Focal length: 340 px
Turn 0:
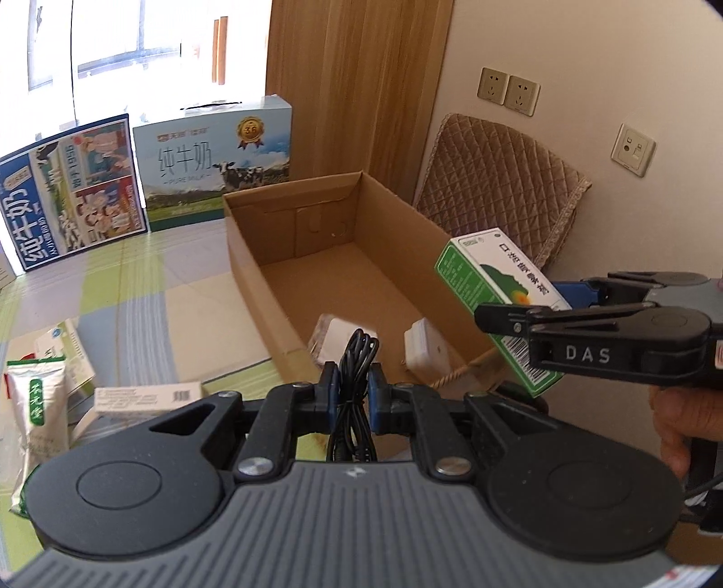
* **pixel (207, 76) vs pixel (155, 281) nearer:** Pixel (155, 281).
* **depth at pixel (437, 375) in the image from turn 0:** 339 millimeters.
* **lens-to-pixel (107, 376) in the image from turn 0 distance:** 312 millimeters.
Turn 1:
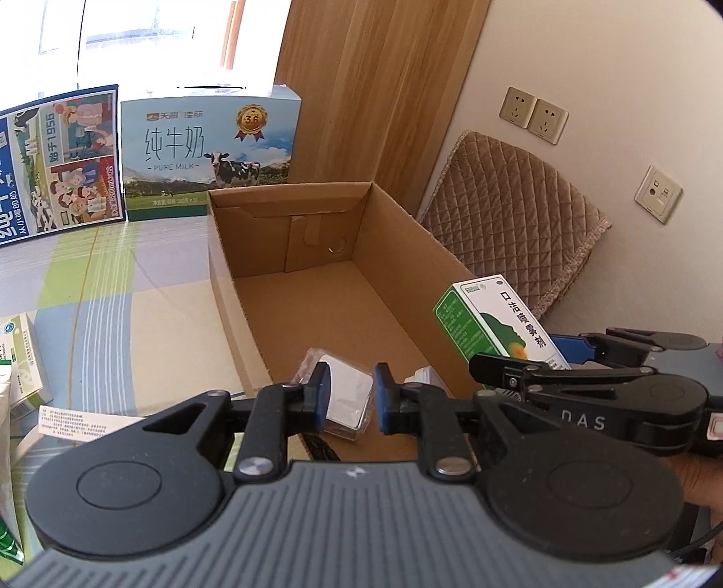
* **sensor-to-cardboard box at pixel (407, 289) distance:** 401 millimeters.
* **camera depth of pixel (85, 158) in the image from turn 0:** 375 millimeters.
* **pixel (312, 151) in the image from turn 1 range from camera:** 676 millimeters.
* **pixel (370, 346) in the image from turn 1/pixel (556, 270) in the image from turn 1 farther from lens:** Pixel (556, 270) in the image from turn 1.
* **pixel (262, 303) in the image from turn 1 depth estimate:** 395 millimeters.
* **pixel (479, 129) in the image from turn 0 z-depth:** 715 millimeters.
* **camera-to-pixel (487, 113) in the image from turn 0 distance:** 727 millimeters.
